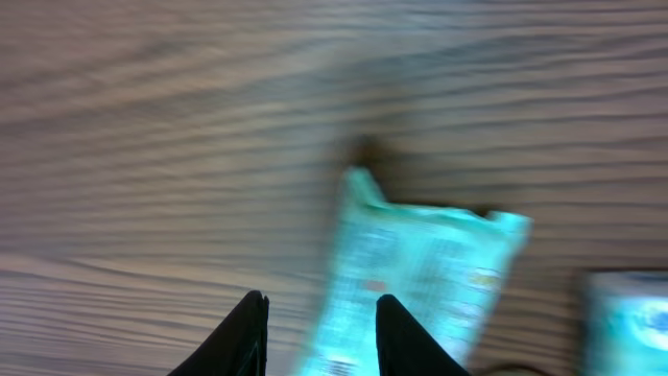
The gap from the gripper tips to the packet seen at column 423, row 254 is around 6.4 centimetres.
